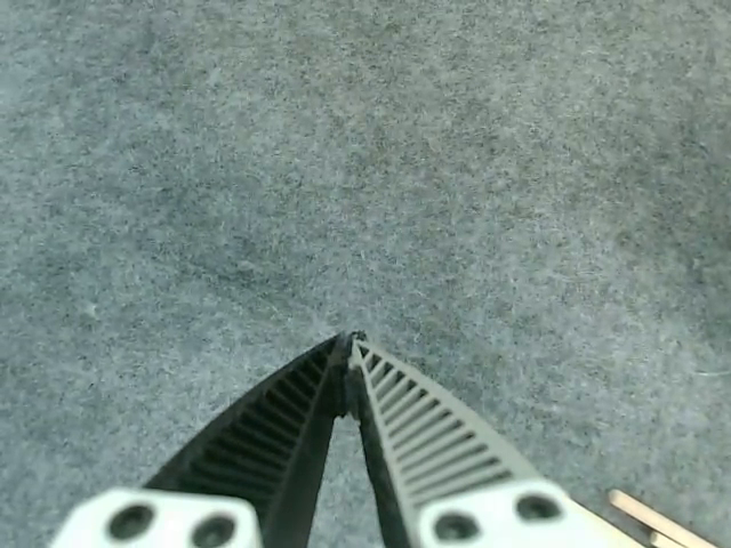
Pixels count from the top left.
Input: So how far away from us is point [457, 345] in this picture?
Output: 19.8 cm
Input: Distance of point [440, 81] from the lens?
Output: 23.2 cm
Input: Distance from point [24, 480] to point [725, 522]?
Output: 25.0 cm
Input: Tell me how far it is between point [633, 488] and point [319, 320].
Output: 13.0 cm
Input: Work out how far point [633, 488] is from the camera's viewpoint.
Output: 18.7 cm
